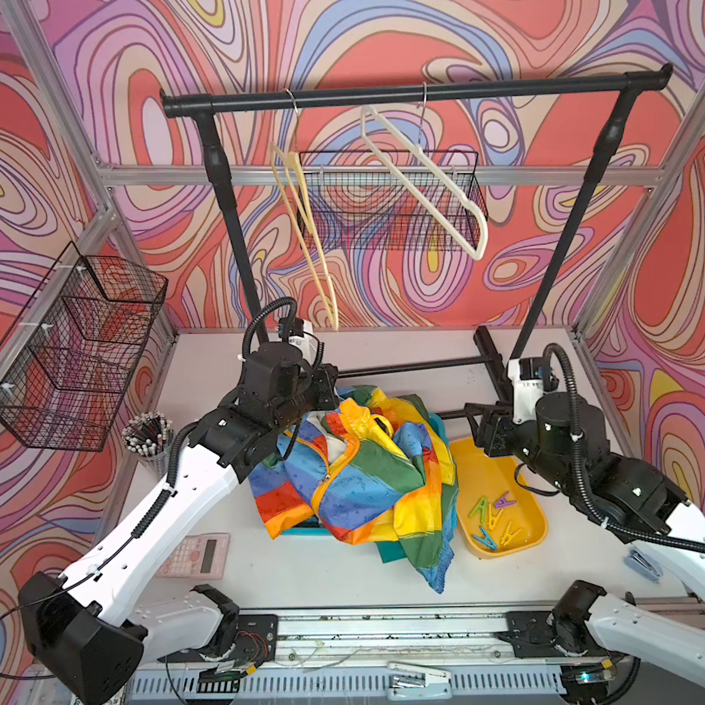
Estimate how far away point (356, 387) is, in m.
0.888
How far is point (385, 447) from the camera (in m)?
0.657
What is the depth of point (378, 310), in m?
1.223
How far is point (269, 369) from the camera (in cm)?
51.1
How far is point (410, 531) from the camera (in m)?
0.722
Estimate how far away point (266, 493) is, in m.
0.770
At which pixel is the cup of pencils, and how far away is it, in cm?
(137, 432), 82.3 cm
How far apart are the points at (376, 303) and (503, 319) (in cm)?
37.6
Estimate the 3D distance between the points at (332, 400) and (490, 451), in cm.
23.8
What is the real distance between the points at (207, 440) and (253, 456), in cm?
5.7
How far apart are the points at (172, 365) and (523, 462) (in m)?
0.930
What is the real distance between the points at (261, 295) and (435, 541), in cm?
78.7
